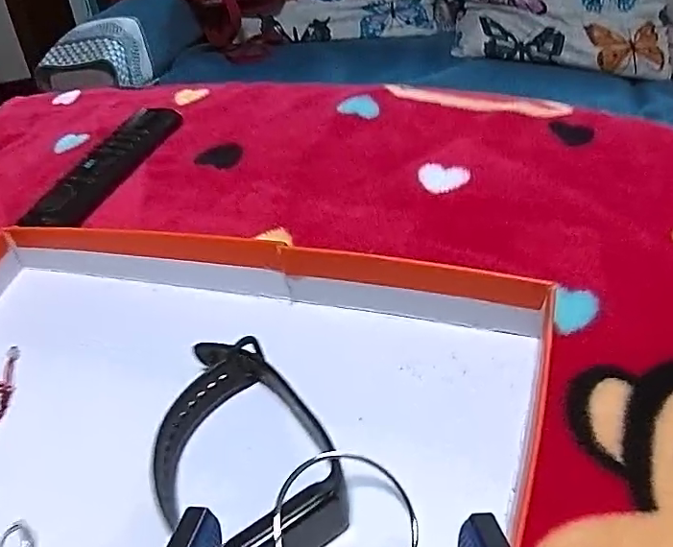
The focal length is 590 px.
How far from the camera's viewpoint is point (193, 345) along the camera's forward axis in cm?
23.3

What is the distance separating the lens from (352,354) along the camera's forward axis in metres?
0.240

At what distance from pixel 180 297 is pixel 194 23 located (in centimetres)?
140.5

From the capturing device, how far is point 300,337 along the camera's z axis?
0.250 meters

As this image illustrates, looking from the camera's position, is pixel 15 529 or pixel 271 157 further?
pixel 271 157

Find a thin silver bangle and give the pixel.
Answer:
[348, 535]

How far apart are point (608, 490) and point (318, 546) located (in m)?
0.105

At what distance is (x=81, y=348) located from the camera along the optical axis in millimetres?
264

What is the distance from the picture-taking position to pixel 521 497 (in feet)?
0.554

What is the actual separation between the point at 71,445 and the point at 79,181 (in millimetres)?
200

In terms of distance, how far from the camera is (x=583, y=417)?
0.208m

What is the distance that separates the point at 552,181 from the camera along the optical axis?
0.328 m

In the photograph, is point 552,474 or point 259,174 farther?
point 259,174

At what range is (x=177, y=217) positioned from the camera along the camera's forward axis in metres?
0.335

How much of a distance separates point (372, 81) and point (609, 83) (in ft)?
1.770

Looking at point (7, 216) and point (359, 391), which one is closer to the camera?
point (359, 391)

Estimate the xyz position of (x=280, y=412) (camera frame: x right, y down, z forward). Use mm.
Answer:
(-22, 53, 223)

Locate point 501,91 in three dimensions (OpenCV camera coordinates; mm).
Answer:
(342, -391, 1172)
